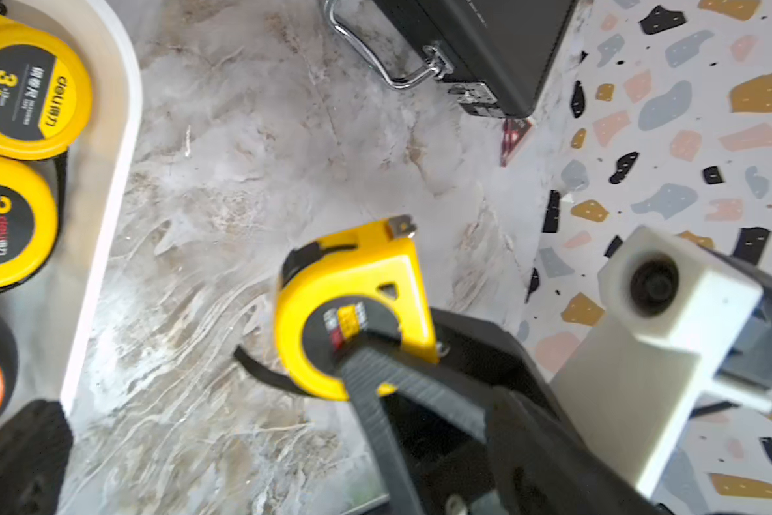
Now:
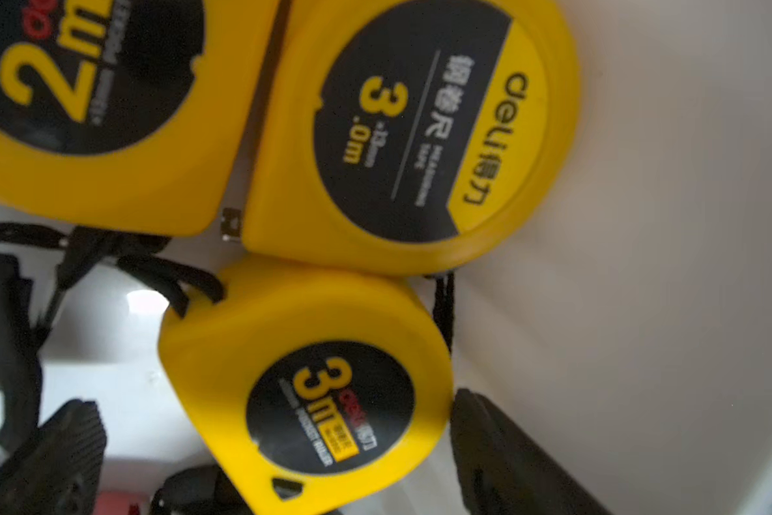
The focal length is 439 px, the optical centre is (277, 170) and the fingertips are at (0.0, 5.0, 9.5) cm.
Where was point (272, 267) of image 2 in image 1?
out of view
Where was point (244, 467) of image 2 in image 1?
out of view
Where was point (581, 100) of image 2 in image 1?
[94, 94]
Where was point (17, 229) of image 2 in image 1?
out of view
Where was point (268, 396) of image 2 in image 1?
out of view
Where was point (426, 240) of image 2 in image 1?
[30, 140]
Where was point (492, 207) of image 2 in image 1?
[58, 128]
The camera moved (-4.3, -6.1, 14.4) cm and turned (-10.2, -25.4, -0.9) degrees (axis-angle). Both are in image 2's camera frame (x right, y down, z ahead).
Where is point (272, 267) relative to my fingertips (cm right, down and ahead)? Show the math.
Same point in image 1: out of view, so can't triangulate
Estimated depth ≈ 8.4 cm
Right of the camera = (x − centre x) × depth / focal length = (272 − 277) × 8.4 / 439 = -0.1 cm
Down from the camera = (y − centre y) × depth / focal length = (267 − 170) × 8.4 / 439 = 1.9 cm
From the fingertips = (right, down, depth) − fingertips = (-0.1, 1.9, 8.4) − (0.0, 5.0, 9.5) = (-0.1, -3.1, -1.1) cm
Is that point where the fingertips would close? no
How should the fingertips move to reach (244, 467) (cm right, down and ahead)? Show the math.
Same point in image 1: out of view, so can't triangulate
Estimated depth ≈ 8.9 cm
Right of the camera ≈ -0.7 cm
Down from the camera ≈ 5.6 cm
From the fingertips = (right, down, depth) − fingertips = (-0.7, 5.6, 8.9) − (0.0, 5.0, 9.5) = (-0.7, 0.6, -0.6) cm
Is that point where the fingertips would close? yes
